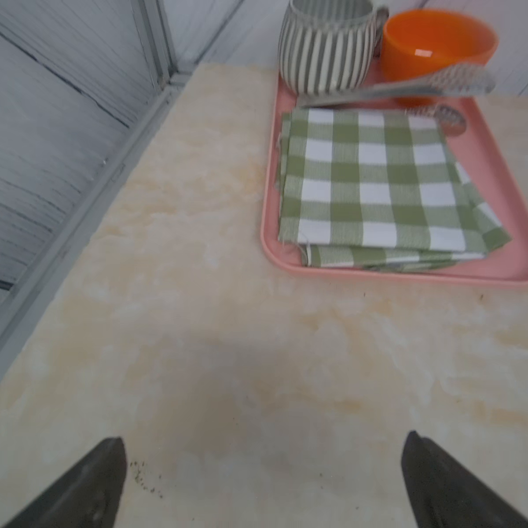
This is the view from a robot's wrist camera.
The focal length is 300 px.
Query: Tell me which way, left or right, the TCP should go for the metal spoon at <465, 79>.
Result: right
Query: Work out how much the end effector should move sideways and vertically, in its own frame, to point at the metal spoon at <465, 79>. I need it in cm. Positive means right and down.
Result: [18.5, -11.8]
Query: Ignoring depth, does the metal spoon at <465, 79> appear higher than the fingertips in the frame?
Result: yes
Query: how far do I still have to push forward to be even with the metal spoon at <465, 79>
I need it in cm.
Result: 24.8
